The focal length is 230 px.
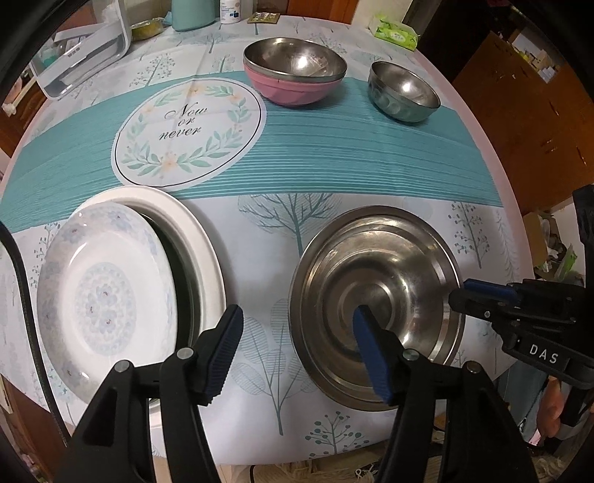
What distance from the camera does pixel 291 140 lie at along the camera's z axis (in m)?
0.230

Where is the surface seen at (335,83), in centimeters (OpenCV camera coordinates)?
(4.3, -18.5, 19.8)

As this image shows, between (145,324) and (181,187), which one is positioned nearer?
(145,324)

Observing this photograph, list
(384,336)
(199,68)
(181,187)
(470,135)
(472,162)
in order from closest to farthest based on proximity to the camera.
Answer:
(384,336)
(181,187)
(199,68)
(472,162)
(470,135)

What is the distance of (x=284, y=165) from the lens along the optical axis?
0.220 m

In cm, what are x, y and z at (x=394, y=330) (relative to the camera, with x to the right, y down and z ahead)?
(8.8, 7.0, 18.3)

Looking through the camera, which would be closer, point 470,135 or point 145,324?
point 145,324

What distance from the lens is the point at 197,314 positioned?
0.156m

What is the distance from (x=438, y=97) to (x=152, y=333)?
44.3cm

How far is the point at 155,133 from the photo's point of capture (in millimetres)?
211

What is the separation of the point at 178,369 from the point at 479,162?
1.570ft

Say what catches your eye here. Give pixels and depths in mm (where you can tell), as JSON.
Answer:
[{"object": "white dish", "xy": [196, 238], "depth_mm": 170}, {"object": "pink bowl", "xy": [297, 91], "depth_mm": 199}, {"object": "small steel bowl", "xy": [402, 91]}, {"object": "steel basin", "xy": [375, 268], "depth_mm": 188}, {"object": "patterned plate", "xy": [100, 294]}]

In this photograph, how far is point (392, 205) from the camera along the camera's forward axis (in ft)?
0.742

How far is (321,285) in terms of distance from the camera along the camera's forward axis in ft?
0.577

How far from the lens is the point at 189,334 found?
149mm

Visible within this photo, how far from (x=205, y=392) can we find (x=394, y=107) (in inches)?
13.13

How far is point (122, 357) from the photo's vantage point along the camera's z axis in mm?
137

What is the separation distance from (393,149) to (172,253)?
27.2cm
